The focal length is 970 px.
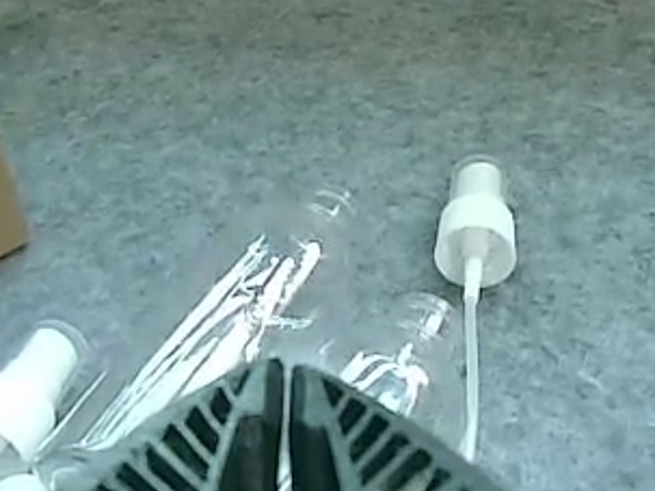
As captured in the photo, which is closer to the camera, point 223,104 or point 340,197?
point 340,197

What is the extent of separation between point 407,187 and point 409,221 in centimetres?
1.7

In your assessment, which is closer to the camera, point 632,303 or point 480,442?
point 480,442

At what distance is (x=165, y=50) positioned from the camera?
0.39 meters

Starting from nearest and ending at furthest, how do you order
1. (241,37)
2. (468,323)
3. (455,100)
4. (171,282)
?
1. (468,323)
2. (171,282)
3. (455,100)
4. (241,37)

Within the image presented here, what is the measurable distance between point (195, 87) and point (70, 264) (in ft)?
0.33

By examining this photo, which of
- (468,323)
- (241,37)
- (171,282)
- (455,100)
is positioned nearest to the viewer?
(468,323)

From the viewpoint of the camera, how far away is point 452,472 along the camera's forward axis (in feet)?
0.34

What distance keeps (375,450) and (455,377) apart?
0.494ft

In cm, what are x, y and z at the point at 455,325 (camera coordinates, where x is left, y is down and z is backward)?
(-3.5, 2.2, -27.0)

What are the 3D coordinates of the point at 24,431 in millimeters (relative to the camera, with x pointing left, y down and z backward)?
(71, 44, -236)

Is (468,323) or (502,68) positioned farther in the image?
(502,68)

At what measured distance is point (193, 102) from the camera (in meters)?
0.36

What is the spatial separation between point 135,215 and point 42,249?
0.03 metres

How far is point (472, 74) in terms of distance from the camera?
36.1cm

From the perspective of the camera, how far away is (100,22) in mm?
412

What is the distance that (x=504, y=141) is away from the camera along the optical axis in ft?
1.08

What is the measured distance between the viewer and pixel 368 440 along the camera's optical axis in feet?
0.38

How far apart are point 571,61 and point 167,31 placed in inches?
6.49

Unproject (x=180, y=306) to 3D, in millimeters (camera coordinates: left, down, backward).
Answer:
(43, 17, -285)

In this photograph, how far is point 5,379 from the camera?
244 mm

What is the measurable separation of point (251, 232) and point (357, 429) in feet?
0.64

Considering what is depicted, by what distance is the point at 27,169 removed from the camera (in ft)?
1.11
